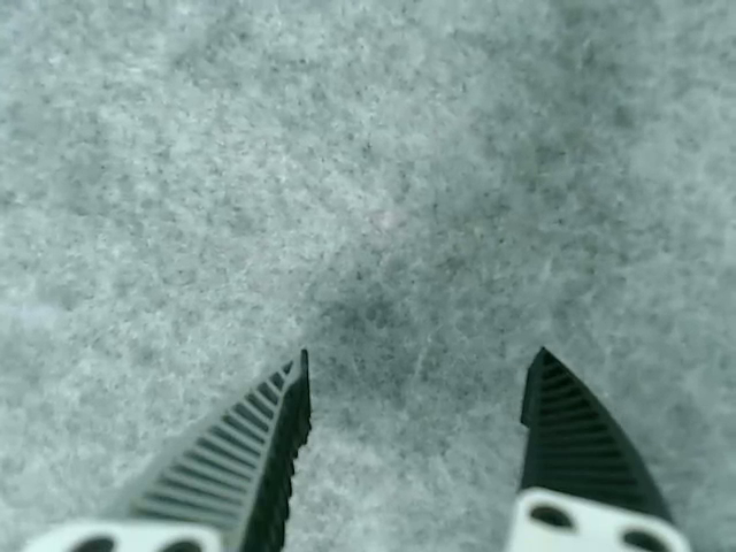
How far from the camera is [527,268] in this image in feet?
0.420

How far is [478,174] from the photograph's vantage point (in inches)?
4.81

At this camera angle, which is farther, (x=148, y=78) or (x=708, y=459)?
(x=708, y=459)

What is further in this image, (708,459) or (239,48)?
(708,459)

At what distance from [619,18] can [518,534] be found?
4.23 inches

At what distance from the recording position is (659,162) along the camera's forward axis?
0.123m

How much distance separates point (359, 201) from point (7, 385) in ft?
0.321

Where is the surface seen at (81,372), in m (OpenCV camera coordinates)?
(-0.071, 0.025, 0.129)

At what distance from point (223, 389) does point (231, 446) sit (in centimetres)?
4.5

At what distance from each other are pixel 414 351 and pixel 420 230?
31mm

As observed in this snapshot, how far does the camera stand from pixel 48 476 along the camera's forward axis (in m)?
0.135

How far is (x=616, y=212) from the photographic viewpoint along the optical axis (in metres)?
0.126

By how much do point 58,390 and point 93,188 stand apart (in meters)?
0.052

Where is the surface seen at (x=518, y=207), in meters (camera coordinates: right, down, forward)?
(0.036, -0.015, 0.124)

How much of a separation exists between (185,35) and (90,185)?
40 mm

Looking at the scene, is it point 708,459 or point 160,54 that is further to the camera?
point 708,459

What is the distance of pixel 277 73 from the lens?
0.376 ft

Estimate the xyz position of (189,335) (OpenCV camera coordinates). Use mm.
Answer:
(-44, 16, 128)

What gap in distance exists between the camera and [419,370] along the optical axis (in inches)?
5.25

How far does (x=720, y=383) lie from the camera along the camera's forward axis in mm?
137

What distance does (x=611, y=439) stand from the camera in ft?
0.287
